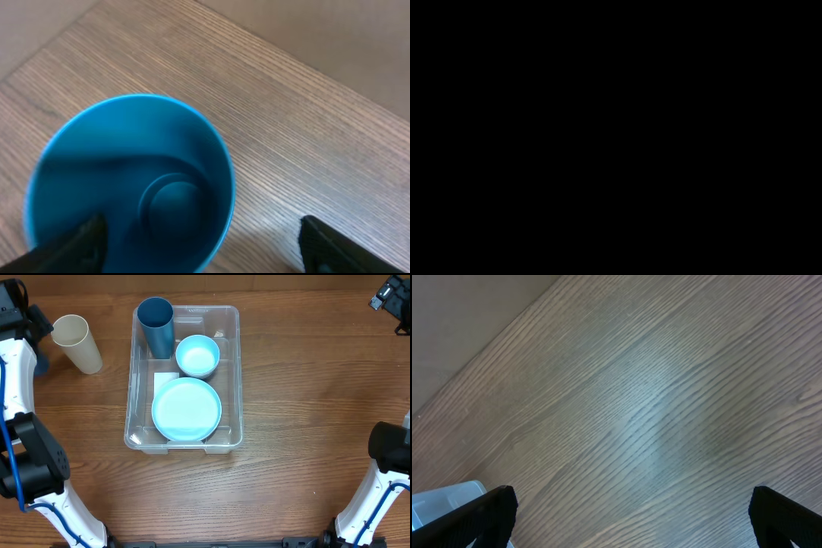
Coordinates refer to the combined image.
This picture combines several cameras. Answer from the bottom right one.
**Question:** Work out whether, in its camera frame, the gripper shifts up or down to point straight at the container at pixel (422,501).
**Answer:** Down.

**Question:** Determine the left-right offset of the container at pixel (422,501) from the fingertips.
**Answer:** 28.0 cm to the left.

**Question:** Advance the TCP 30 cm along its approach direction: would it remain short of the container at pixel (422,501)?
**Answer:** No.

